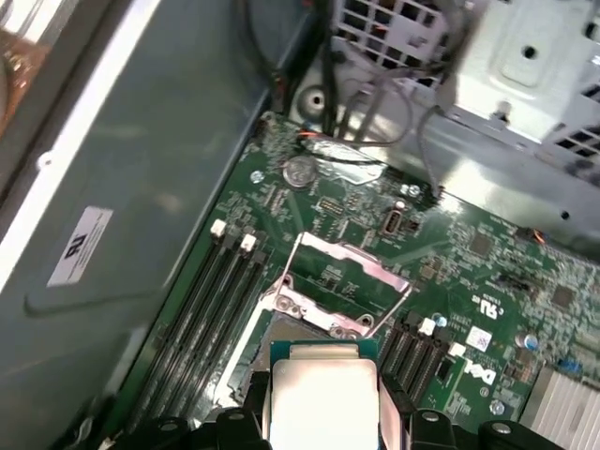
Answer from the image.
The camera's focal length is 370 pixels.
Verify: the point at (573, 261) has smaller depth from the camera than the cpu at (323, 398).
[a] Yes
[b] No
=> b
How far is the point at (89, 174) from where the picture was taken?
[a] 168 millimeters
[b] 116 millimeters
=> b
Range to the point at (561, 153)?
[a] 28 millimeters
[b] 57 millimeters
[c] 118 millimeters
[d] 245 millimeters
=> d
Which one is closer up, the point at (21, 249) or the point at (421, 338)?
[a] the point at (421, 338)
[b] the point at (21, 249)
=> b
